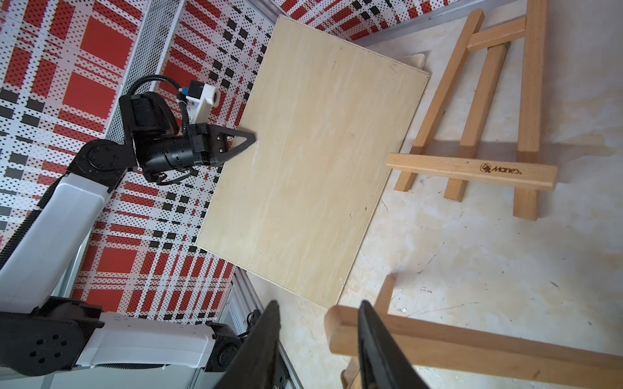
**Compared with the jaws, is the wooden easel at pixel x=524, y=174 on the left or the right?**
right

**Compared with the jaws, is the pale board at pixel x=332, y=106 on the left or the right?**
right

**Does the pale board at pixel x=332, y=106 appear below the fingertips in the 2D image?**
no

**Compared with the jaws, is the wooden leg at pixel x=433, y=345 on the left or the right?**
right

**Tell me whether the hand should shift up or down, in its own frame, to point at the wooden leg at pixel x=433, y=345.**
down

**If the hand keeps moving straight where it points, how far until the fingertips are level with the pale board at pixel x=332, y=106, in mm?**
373

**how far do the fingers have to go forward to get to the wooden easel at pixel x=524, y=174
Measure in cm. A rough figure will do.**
15

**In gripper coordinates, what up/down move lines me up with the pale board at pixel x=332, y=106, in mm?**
39 up

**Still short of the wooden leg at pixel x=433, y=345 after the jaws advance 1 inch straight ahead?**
no

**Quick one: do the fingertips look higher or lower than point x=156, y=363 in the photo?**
higher

